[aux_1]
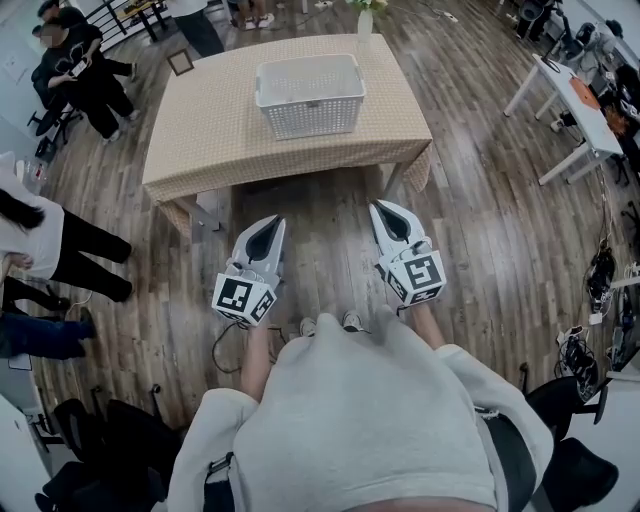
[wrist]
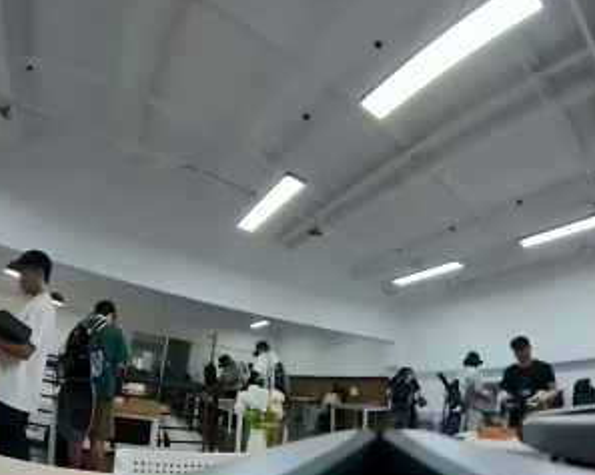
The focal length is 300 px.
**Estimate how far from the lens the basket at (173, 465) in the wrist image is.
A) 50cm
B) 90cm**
A) 50cm

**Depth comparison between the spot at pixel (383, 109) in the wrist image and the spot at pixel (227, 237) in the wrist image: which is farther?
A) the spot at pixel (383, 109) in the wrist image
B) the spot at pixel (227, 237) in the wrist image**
B) the spot at pixel (227, 237) in the wrist image

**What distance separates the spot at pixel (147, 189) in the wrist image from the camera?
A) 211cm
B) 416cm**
B) 416cm

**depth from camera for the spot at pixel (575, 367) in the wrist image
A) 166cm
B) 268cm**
B) 268cm

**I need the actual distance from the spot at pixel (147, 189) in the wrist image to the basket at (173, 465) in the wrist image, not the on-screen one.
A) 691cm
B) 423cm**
B) 423cm

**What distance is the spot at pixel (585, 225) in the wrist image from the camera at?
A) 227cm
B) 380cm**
A) 227cm

